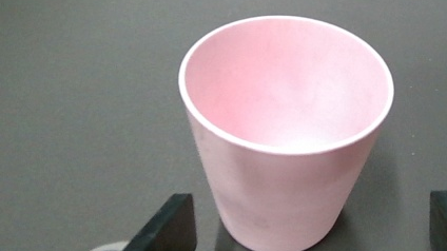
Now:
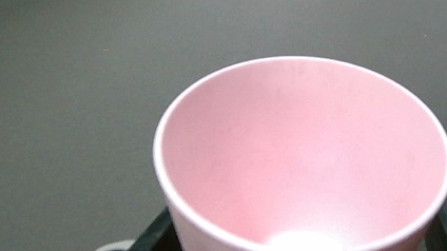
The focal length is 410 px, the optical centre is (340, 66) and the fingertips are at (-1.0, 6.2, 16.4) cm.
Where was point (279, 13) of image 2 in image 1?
out of view
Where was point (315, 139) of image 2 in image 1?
[297, 82]
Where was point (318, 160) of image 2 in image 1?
[300, 98]
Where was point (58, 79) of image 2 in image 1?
[73, 29]
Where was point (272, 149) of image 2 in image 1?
[264, 88]
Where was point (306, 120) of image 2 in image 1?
[290, 67]
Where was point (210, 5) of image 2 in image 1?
out of view
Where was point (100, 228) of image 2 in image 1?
[128, 149]
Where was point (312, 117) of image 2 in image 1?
[295, 64]
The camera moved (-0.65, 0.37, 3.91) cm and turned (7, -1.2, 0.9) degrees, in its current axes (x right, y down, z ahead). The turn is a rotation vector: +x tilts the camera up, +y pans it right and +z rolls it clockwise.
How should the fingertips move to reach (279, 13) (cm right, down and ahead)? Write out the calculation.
In image 1: out of view, so can't triangulate
Estimated depth ~ 36.7 cm
Right of the camera = (x - centre x) * depth / focal length = (279 - 340) * 36.7 / 410 = -5.5 cm
Down from the camera = (y - centre y) * depth / focal length = (13 - 66) * 36.7 / 410 = -4.7 cm
Offset = (right, down, depth) - fingertips = (-5.5, -4.7, 36.7) - (-1.0, 6.2, 16.4) = (-4.5, -10.9, 20.3) cm
Would closing now pinch that exact spot? no
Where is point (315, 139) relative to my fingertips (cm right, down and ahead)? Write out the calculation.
In image 1: (297, 82)
Lens distortion: small
With the camera's turn undone = (297, 82) rotated by (-7, 1.2, -0.9) degrees = (306, 133)
Shift in x = 306 - 315 = -9 px, too small to triangulate
Estimated depth ~ 14.9 cm
Right of the camera = (x - centre x) * depth / focal length = (315 - 340) * 14.9 / 410 = -0.9 cm
Down from the camera = (y - centre y) * depth / focal length = (139 - 66) * 14.9 / 410 = 2.7 cm
Offset = (right, down, depth) - fingertips = (-0.9, 2.7, 14.9) - (-1.0, 6.2, 16.4) = (0.1, -3.5, -1.5) cm
Would closing now pinch that exact spot? no
